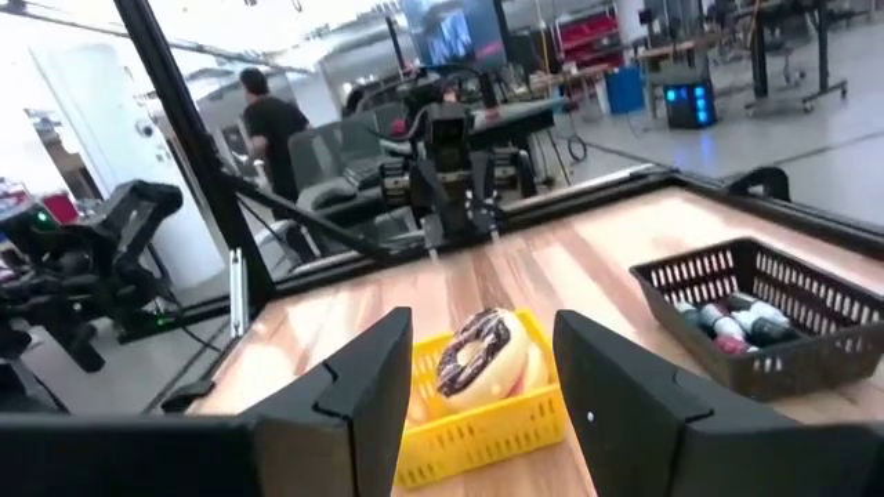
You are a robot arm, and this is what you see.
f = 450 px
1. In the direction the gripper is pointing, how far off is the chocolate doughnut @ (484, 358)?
16.5 cm
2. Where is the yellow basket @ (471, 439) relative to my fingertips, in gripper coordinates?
right 0.9 cm, down 16.9 cm, forward 14.1 cm
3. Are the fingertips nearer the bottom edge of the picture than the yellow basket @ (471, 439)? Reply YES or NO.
NO
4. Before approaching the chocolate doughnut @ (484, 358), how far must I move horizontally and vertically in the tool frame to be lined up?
right 1.8 cm, down 12.1 cm
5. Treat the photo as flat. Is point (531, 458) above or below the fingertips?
below
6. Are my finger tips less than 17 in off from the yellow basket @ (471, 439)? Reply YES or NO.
YES
